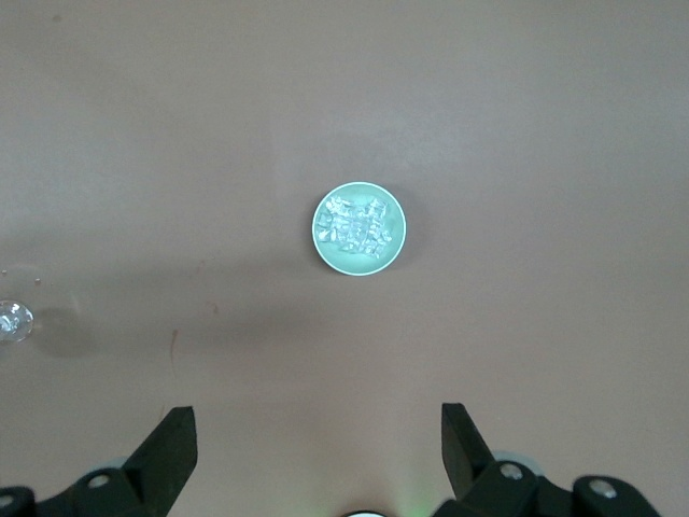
Give me the direct distance from the ice at (357, 223) to the spot at (182, 246).
approximately 27.7 cm
